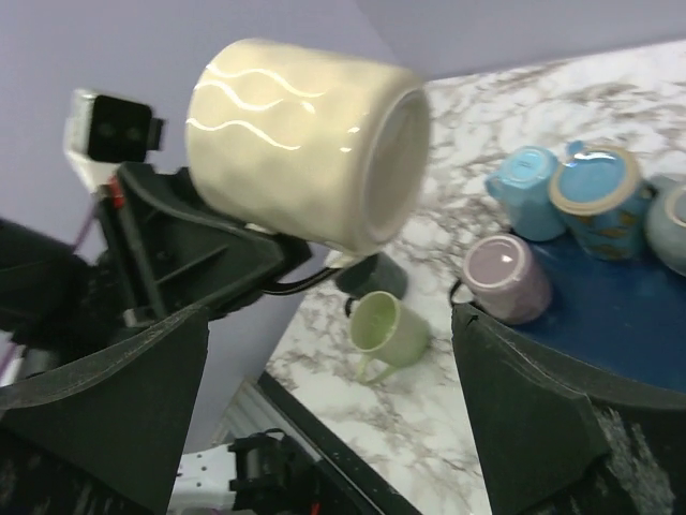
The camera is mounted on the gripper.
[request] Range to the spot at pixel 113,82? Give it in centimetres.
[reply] roughly 61.8 centimetres
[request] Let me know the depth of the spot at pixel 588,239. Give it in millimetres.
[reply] roughly 463 millimetres
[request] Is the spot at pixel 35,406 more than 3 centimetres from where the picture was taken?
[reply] yes
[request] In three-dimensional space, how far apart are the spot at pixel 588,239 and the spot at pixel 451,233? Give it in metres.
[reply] roughly 0.236 metres
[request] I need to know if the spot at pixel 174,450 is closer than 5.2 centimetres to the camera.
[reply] no
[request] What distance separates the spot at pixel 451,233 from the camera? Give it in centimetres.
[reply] roughly 67.6 centimetres
